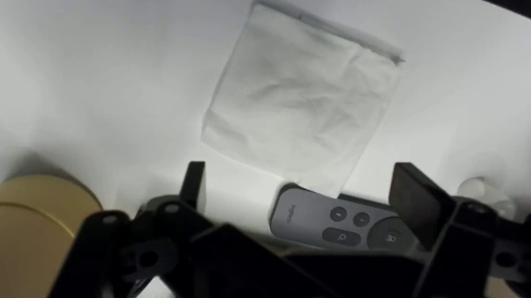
Let's figure out how wide the white napkin is. I need it in centimeters. No need to be exact. Say it as you would aloud. Twelve centimetres
Depth of the grey remote from the viewer, in centimeters? No need to be exact. Say it as you would aloud. Twenty-eight centimetres
